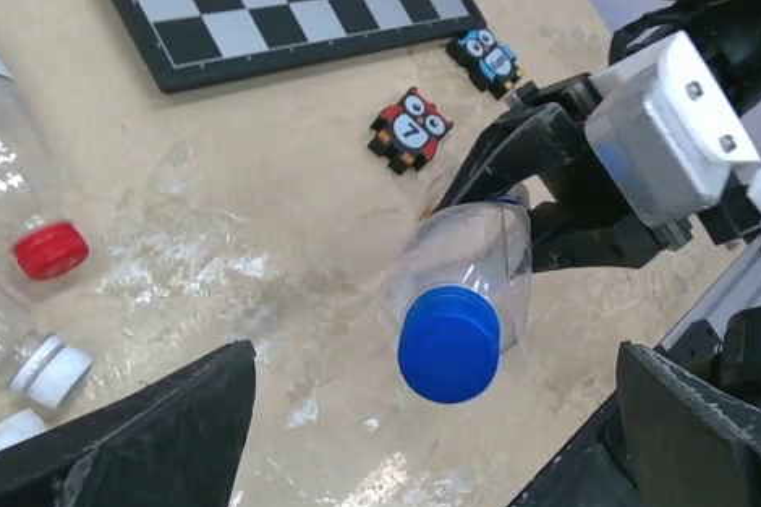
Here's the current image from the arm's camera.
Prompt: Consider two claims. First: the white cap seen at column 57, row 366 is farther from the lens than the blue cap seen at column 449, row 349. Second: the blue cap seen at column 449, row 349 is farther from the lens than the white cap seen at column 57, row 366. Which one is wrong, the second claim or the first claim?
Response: the second claim

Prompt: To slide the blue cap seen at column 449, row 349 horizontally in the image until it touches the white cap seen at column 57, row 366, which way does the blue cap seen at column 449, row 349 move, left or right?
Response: left

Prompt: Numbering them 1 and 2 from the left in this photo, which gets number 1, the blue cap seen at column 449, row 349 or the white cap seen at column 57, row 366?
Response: the white cap

